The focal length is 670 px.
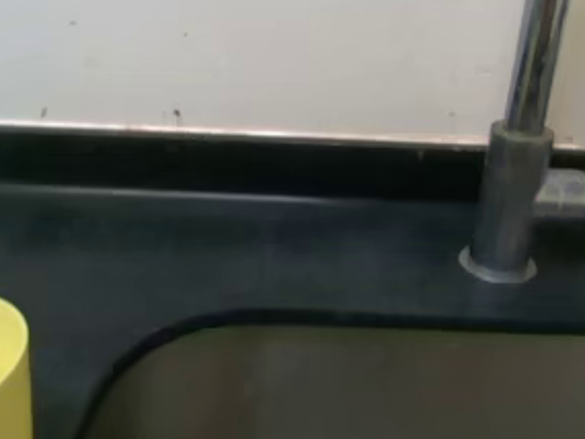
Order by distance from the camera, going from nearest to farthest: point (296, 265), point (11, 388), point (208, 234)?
point (11, 388), point (296, 265), point (208, 234)

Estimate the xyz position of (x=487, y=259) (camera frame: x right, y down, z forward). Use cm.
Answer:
(12.1, 2.5, 41.4)

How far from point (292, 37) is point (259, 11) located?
0.094 feet

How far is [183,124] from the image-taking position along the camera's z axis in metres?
0.496

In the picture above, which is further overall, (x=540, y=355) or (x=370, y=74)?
(x=370, y=74)

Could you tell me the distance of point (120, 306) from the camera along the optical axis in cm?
38.9

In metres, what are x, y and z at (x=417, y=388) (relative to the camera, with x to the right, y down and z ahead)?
(0.075, 0.102, 0.406)

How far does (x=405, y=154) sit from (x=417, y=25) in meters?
0.091

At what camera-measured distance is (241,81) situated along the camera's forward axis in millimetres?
479

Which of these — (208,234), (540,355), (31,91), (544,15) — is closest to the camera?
(544,15)

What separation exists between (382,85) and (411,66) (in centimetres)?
2.4

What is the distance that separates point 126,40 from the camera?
1.539 feet

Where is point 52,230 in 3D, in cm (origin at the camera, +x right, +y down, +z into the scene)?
(-16.3, 0.7, 46.0)

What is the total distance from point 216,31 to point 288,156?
0.101 m

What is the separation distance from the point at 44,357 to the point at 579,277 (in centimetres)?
31.8

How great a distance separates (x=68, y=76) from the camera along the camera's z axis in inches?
19.05

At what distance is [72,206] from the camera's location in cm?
49.1

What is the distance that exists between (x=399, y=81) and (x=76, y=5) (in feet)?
0.753

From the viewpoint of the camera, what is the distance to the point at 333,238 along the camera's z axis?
0.457 m

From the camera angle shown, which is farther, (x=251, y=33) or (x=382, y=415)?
(x=251, y=33)

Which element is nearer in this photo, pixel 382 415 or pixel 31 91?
pixel 382 415

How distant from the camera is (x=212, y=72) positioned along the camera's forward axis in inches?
18.78

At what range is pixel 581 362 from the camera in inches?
15.42
